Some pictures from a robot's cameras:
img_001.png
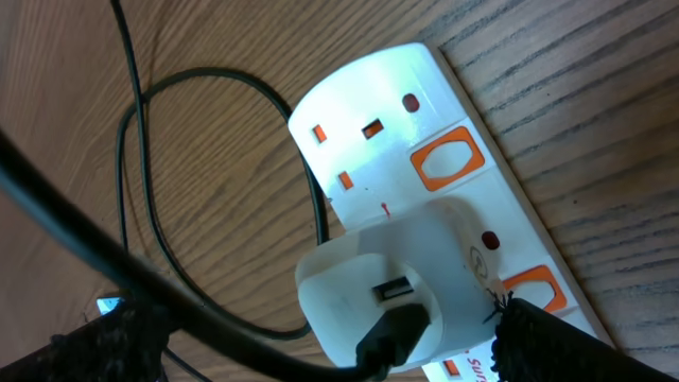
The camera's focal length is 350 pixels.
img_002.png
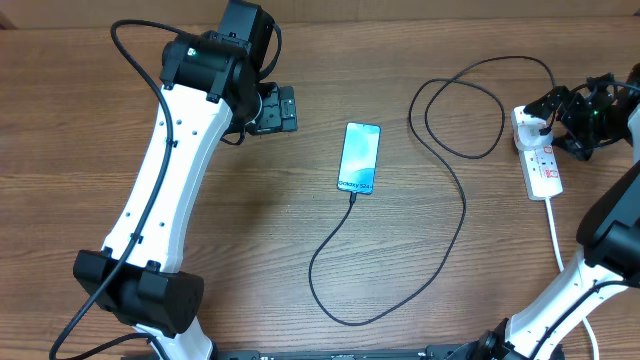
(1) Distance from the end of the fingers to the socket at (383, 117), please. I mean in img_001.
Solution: 7.0cm
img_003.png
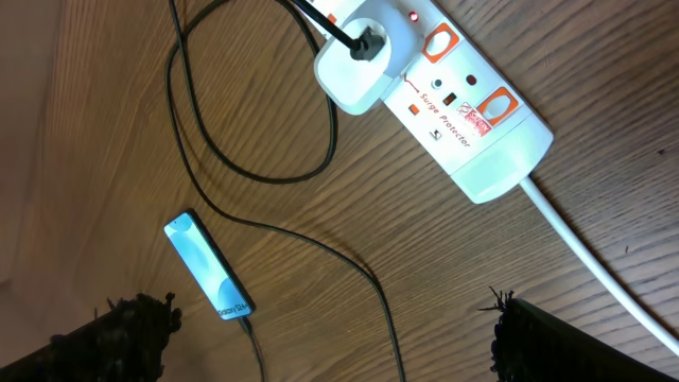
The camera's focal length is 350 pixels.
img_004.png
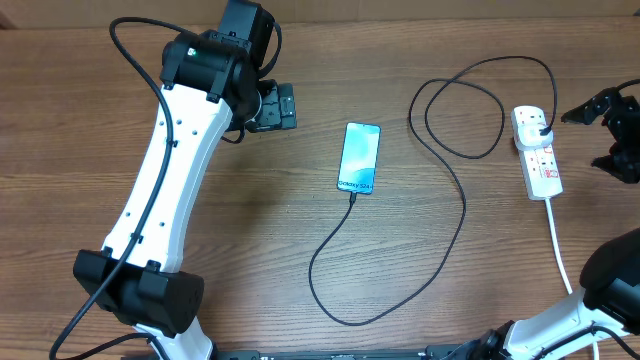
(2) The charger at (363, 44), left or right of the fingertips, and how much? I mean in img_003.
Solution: right: 1.5cm
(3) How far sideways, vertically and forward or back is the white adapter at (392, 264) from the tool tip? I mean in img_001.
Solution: right: 1.7cm / up: 1.0cm / forward: 1.0cm
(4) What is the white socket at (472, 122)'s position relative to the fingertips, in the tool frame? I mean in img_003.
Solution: right: 8.7cm / up: 1.9cm / forward: 14.8cm
